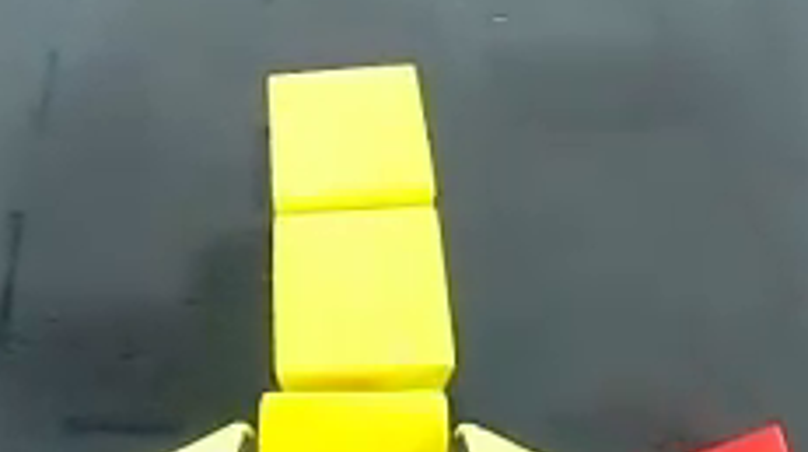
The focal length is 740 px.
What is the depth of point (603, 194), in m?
0.236
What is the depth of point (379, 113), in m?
0.145
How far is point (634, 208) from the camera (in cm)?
23.3
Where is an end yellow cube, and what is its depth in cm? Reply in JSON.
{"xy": [344, 124], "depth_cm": 14.3}
